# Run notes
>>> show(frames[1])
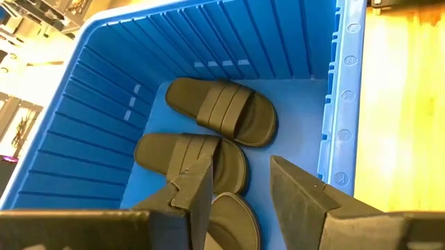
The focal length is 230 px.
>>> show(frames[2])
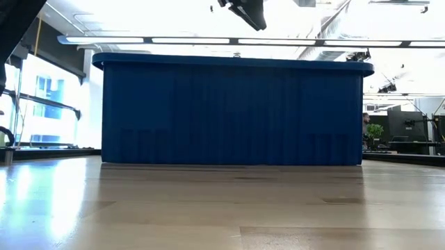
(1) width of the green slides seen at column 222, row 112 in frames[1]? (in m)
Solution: 0.098 metres
